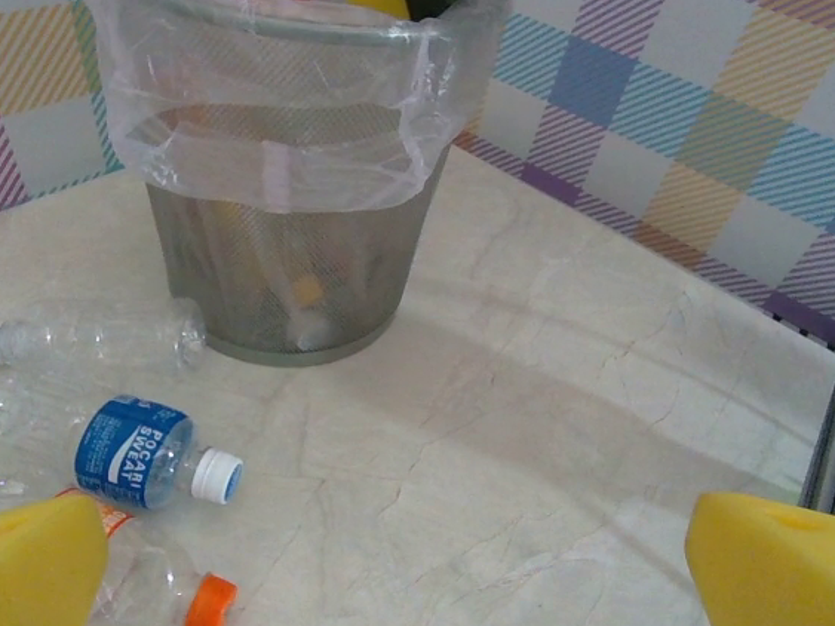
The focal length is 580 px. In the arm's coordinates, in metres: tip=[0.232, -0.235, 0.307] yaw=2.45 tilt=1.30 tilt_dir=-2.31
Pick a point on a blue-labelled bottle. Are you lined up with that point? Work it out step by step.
Blue-labelled bottle: at (140, 453)
Going straight down, the gripper lands: below the image
Offset right in the image ≈ -0.116 m
Offset up in the image ≈ 0.154 m
Image right, in the arm's axes = (cos(yaw), sin(yaw)) = (cos(2.45), sin(2.45)) = (-0.770, 0.638)
Image up, in the arm's axes = (-sin(yaw), cos(yaw)) = (-0.638, -0.770)
Move = offset right · image right + offset up · image up = -0.116 · (-0.770, 0.638) + 0.154 · (-0.638, -0.770) = (-0.009, -0.193) m
New position = tip + move = (0.232, -0.235) + (-0.009, -0.193) = (0.223, -0.428) m
Length of the move = √((-0.009)² + (-0.193)²) = 0.193 m
Lined up (within 0.02 m)? 0.193 ≥ 0.02, so no
